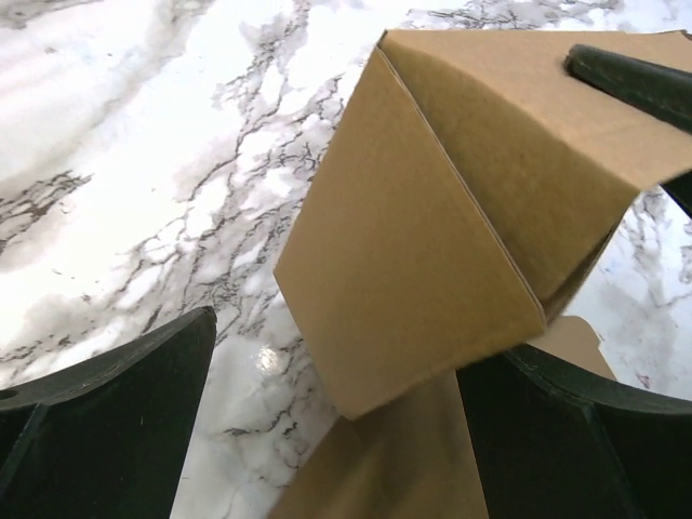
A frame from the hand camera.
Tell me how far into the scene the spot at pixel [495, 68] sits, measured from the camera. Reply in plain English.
Roughly 8.1cm from the viewpoint.
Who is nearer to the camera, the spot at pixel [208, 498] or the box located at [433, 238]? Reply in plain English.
The box located at [433, 238].
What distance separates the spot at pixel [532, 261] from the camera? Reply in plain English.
7.0cm, roughly.
